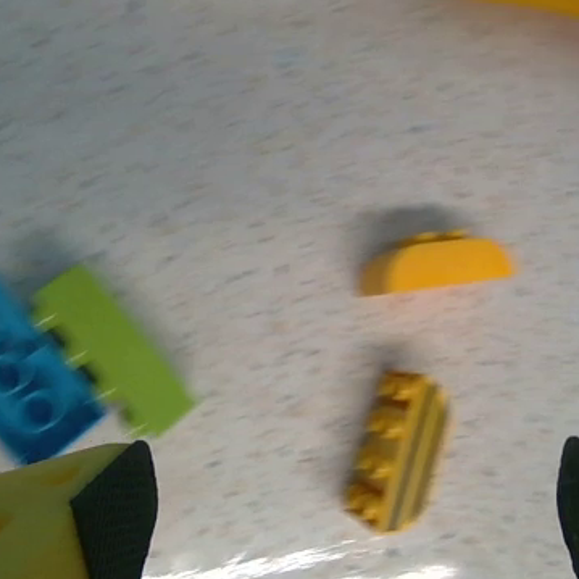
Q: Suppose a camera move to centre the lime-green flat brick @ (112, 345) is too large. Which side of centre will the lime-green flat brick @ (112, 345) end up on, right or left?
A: right
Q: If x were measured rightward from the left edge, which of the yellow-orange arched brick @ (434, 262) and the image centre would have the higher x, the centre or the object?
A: the object
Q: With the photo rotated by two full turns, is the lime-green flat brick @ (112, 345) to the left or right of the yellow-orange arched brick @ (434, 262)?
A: left
